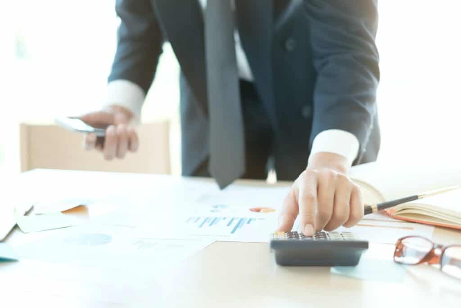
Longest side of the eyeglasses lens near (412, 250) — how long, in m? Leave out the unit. 0.055
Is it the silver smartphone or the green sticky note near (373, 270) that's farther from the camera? silver smartphone
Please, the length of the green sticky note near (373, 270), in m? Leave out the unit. 0.100
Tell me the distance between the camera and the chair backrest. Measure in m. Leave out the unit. 2.010
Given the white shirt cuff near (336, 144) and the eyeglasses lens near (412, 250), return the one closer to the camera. eyeglasses lens
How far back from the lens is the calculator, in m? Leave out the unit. 1.001
